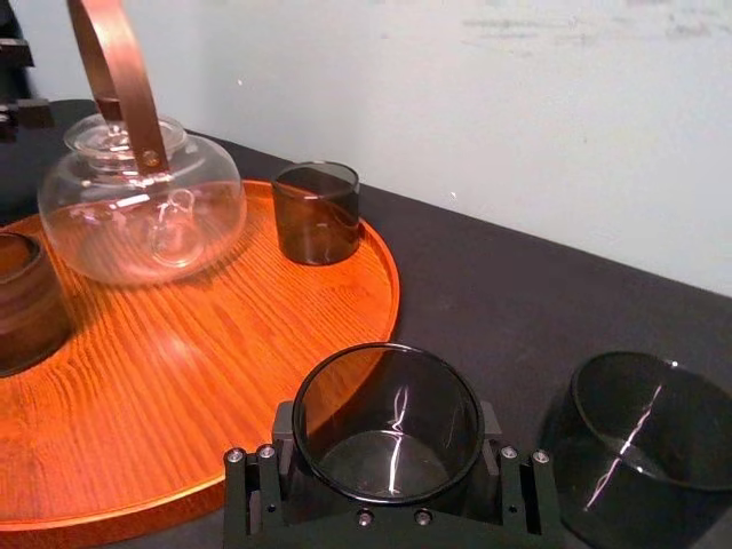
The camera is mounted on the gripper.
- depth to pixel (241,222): 355 millimetres
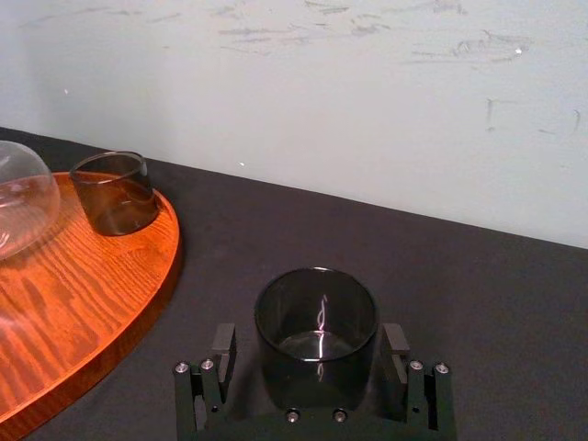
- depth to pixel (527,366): 223 millimetres
